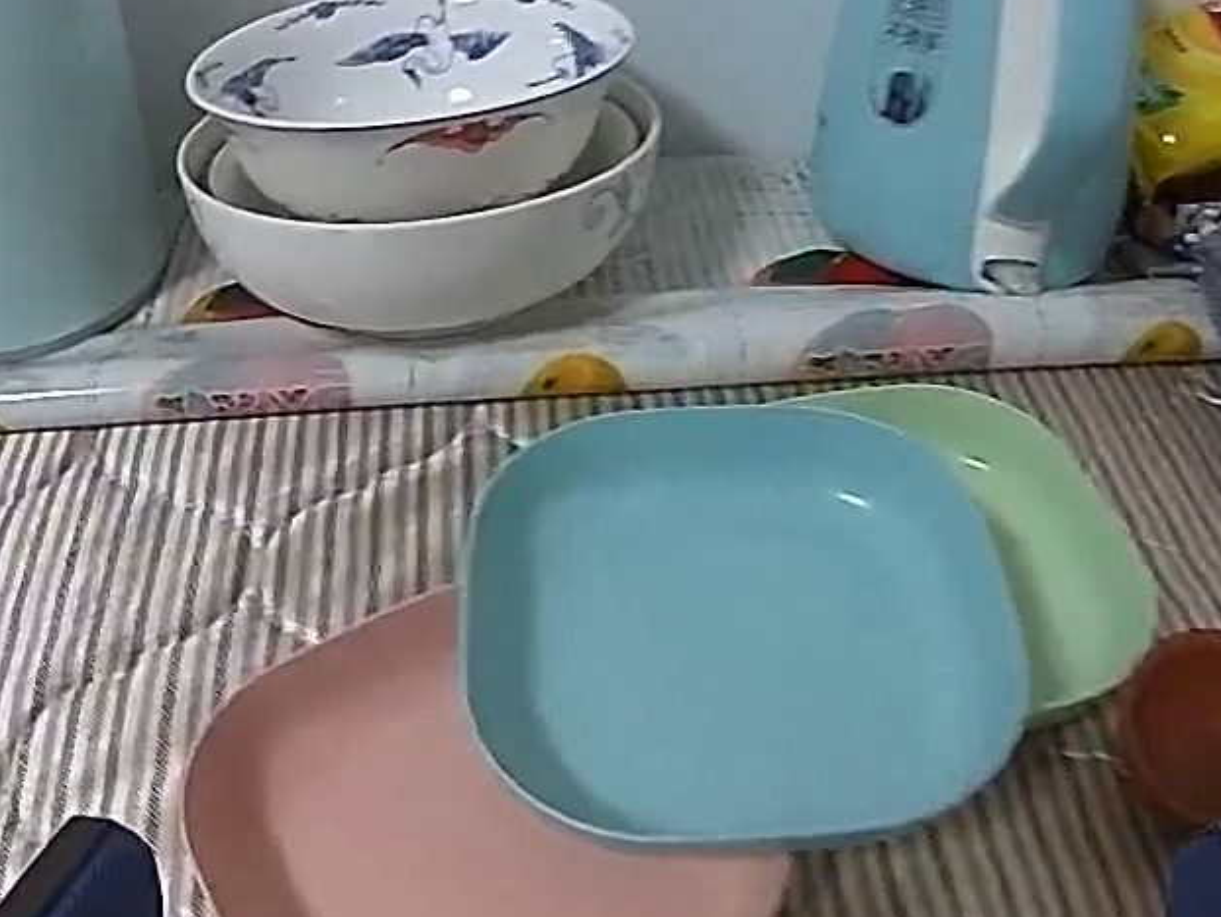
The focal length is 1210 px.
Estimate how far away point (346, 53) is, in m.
0.51
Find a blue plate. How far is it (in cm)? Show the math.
Location: (725, 623)
Edge pixels: (464, 627), (1017, 627)
Apparent span = 1017 − 464 = 553 px
Real span ≈ 14.4 cm
Depth = focal length × real span / apparent span = 1210 × 14.4 / 553 = 31.5 cm
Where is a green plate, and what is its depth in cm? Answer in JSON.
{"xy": [1074, 570], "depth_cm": 38.4}
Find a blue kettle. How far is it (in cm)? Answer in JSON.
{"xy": [976, 99], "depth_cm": 45.0}
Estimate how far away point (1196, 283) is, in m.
0.49
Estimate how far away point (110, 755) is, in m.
0.33
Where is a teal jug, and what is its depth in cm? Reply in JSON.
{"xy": [4, 161], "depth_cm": 41.0}
